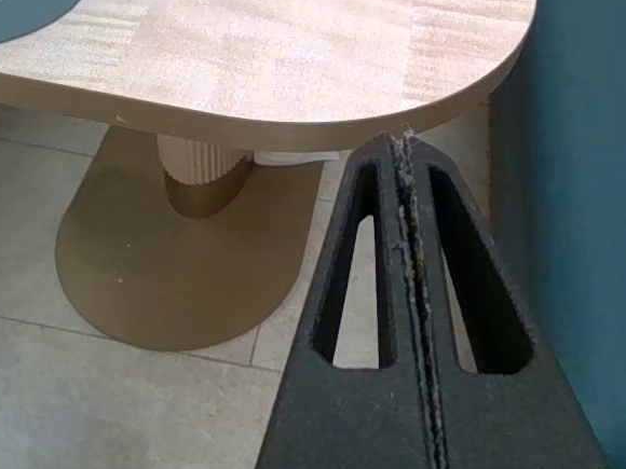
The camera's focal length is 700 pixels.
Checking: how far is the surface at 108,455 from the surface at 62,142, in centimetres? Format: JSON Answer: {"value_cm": 56}
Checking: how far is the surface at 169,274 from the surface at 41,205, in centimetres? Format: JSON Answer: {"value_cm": 25}
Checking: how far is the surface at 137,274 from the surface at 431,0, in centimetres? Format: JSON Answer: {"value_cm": 85}
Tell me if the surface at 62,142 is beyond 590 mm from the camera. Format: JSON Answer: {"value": true}
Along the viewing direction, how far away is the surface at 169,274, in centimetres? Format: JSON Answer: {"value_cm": 112}
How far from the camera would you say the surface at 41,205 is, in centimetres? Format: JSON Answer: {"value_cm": 116}
